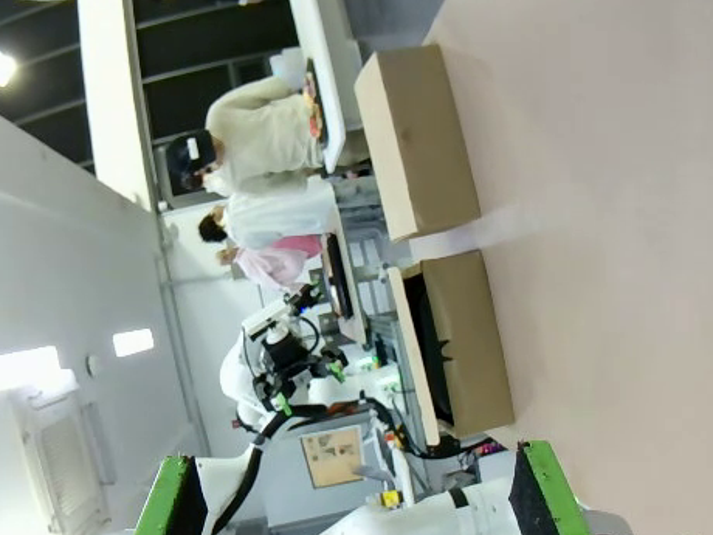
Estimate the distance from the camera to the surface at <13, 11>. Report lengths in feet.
16.7 feet
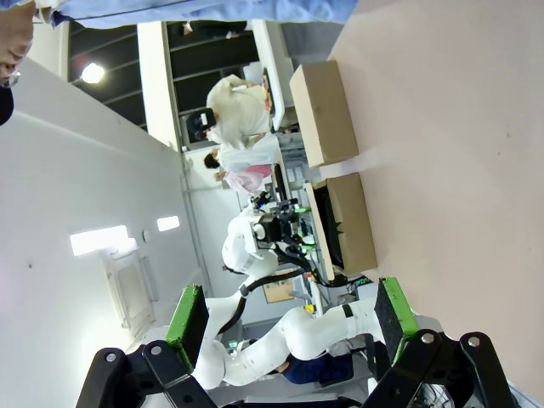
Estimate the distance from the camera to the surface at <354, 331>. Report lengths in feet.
3.0 feet
